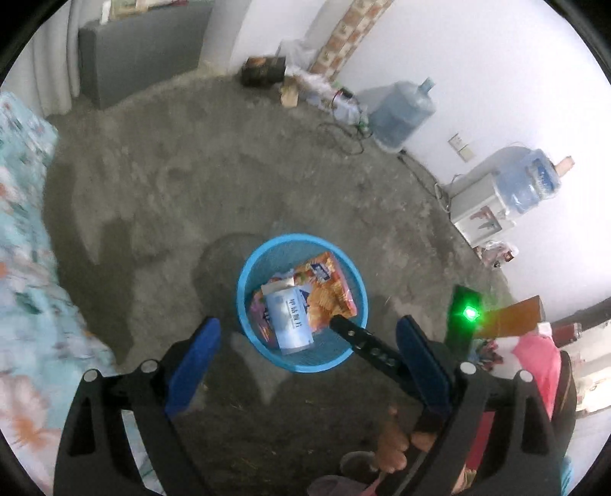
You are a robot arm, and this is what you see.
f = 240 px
Can you tell me which is farther away, the surface at [484, 149] or the surface at [228, 290]?
Answer:
the surface at [484, 149]
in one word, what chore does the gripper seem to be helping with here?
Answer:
tidying
Depth ordering question: the surface at [311, 244] in front of the surface at [212, 284] relative to the camera? Return a boolean.
Answer:
true
Report the depth value at the concrete floor at [214, 160]. Round it.
Answer:
0.67m
Do you think the surface at [399, 196] or the surface at [469, 184] is closer to the camera?
Answer:
the surface at [399, 196]
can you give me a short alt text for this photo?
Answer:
a wide-angle view of a room with a gripper reaching toward a round blue container on a grey floor.
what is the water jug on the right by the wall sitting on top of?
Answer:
a white water dispenser
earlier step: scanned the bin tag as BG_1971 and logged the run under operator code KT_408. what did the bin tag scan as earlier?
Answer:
the bin tag scanned as BG_1971.
